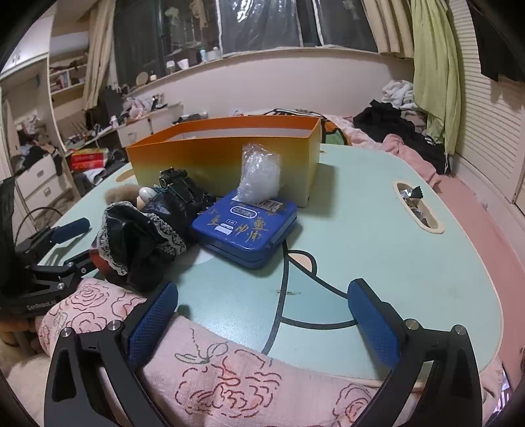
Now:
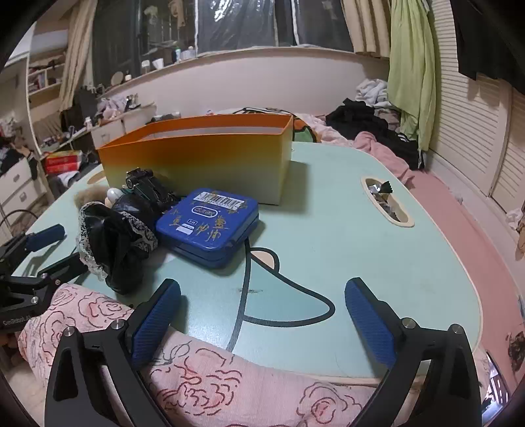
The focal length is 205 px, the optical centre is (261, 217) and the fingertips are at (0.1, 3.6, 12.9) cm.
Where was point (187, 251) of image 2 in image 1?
[226, 251]
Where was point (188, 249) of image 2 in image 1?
[226, 249]
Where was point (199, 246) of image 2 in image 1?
[238, 246]
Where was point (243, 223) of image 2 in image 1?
[282, 225]
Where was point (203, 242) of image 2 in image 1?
[243, 243]
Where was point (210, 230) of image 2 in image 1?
[250, 230]
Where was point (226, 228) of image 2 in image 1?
[266, 230]
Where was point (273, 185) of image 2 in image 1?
[301, 187]
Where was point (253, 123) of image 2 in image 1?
[282, 125]
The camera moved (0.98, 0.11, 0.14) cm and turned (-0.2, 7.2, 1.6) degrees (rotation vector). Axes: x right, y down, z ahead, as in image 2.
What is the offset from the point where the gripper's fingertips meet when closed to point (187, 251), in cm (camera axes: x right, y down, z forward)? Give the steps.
Match in image 1: (226, 251)
Lens distortion: too large to triangulate
Depth ~ 14.0 cm
Right of the camera ~ -5.4 cm
Down from the camera ~ 2.5 cm
From the fingertips = (right, down, depth) - fingertips = (-5.4, 2.5, 14.0) - (0.1, 3.6, 12.9) = (-5.5, -1.1, 1.1) cm
Between the fingers? no
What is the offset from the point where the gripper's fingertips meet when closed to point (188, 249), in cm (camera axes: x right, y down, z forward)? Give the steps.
Match in image 1: (226, 249)
Lens distortion: too large to triangulate
Depth ~ 13.8 cm
Right of the camera ~ -5.2 cm
Down from the camera ~ 2.2 cm
From the fingertips = (right, down, depth) - fingertips = (-5.2, 2.2, 13.8) - (0.1, 3.6, 12.9) = (-5.3, -1.4, 0.9) cm
Between the fingers? no
